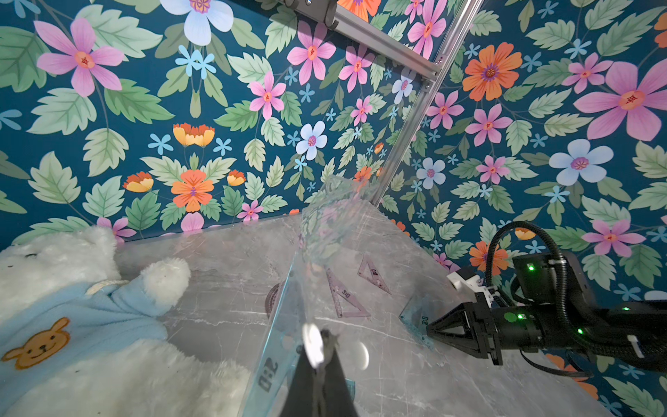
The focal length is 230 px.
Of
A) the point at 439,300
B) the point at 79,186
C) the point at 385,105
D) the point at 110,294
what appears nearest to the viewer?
the point at 110,294

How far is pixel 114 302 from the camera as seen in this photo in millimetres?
231

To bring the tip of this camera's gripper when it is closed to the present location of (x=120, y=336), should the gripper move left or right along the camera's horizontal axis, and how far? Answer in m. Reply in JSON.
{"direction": "left", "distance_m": 0.187}

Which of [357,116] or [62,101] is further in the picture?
[357,116]

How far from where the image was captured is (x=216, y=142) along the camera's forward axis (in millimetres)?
411

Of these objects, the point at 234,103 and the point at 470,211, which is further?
the point at 470,211

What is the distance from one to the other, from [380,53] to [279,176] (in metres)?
0.32

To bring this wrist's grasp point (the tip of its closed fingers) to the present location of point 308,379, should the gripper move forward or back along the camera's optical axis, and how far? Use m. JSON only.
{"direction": "back", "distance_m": 0.027}

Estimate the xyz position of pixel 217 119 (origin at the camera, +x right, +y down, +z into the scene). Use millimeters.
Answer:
(-177, -142, 393)

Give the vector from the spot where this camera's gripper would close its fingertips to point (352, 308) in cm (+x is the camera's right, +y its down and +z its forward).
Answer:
(5.6, 12.4, 34.5)

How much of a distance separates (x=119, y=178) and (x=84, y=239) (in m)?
0.12

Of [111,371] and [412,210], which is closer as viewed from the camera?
[111,371]

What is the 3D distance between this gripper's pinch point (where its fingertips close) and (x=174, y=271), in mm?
224

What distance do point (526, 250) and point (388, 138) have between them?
450mm

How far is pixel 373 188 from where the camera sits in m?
0.83

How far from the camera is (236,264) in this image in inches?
16.89

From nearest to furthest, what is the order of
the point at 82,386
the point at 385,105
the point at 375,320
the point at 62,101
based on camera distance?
the point at 82,386 → the point at 62,101 → the point at 375,320 → the point at 385,105

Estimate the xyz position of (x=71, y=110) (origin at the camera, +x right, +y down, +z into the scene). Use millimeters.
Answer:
(-308, -115, 285)

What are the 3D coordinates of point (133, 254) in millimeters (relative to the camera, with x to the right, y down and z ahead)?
(-305, 68, 376)

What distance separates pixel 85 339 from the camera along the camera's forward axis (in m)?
0.20

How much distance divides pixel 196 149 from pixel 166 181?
0.07 metres

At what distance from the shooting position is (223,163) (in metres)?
0.44

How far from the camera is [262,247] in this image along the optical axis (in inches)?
19.06

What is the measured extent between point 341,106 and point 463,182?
0.41m

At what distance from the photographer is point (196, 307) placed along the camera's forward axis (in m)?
0.35

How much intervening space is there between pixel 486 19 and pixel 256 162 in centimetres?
65.3

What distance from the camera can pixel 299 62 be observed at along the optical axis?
1.385 ft
